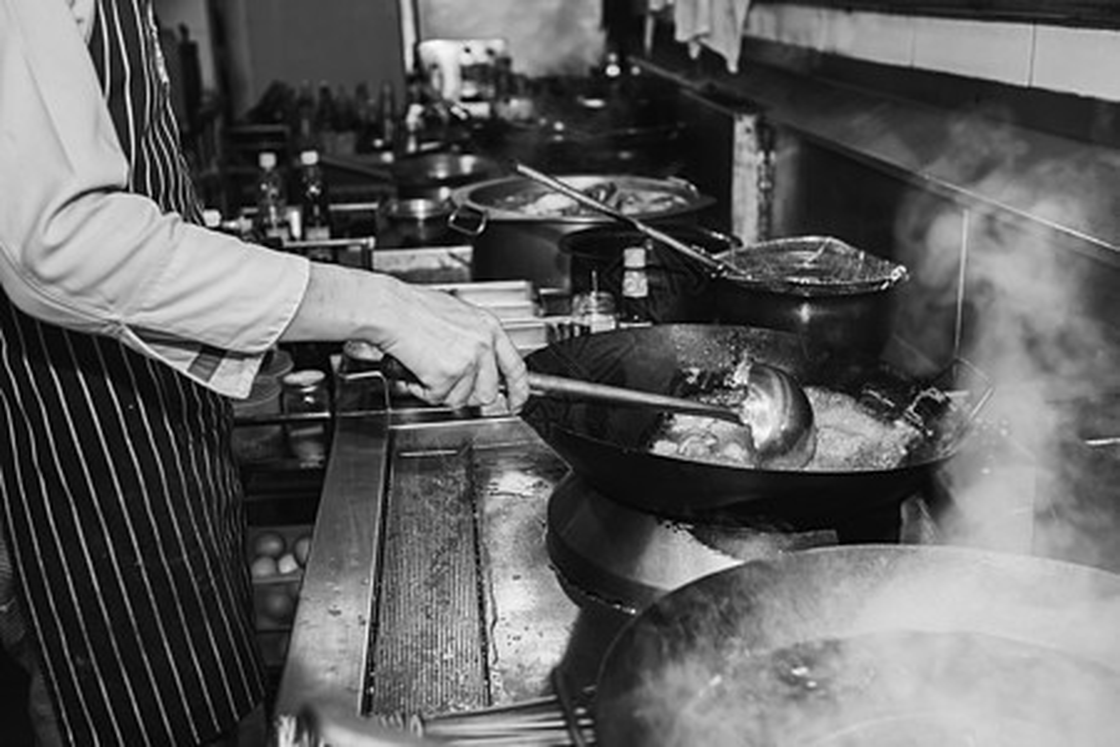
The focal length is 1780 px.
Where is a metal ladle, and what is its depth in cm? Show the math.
Pixel: (762, 404)
Edges: (349, 354), (812, 424)
Span in pixels = √((812 - 349)² + (424 - 354)²) = 468 px
Actual span ≈ 40.6 cm
Depth = focal length × actual span / span in pixels = 1780 × 40.6 / 468 = 154.4 cm
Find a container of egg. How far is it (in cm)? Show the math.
Pixel: (277, 571)
Edges: (272, 628), (282, 526)
Span in pixels = √((282 - 272)² + (628 - 526)²) = 102 px
Actual span ≈ 13.2 cm
Depth = focal length × actual span / span in pixels = 1780 × 13.2 / 102 = 230.4 cm
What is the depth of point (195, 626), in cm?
161.6
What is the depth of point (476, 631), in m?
1.444
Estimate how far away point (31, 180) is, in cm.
128.0
